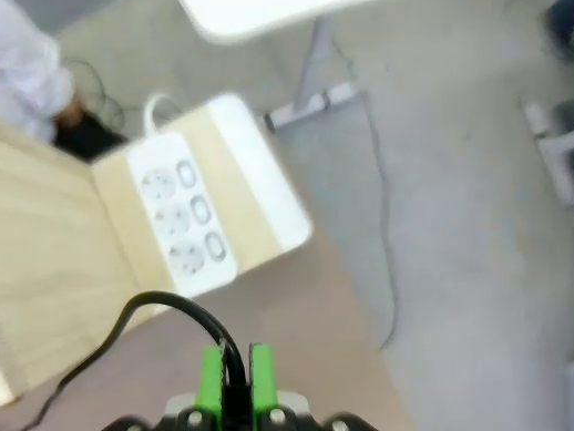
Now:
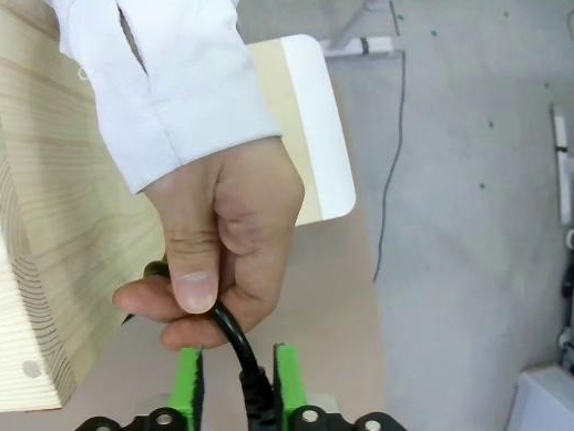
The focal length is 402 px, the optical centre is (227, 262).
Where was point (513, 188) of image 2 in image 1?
[507, 189]
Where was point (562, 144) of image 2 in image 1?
[539, 131]
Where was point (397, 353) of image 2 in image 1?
[439, 386]
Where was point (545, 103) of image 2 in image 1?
[512, 99]
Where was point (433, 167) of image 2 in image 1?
[423, 195]
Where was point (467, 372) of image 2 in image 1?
[514, 384]
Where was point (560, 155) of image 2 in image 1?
[540, 143]
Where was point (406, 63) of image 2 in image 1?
[369, 104]
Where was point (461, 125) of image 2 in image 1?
[438, 146]
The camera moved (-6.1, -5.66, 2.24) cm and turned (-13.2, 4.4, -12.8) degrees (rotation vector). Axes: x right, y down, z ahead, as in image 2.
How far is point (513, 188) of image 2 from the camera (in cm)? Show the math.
In image 1: (507, 189)
Lens distortion: too large to triangulate
Depth ≈ 136.6 cm
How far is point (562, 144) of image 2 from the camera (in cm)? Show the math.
In image 1: (539, 131)
Lens distortion: too large to triangulate
Depth ≈ 128.0 cm
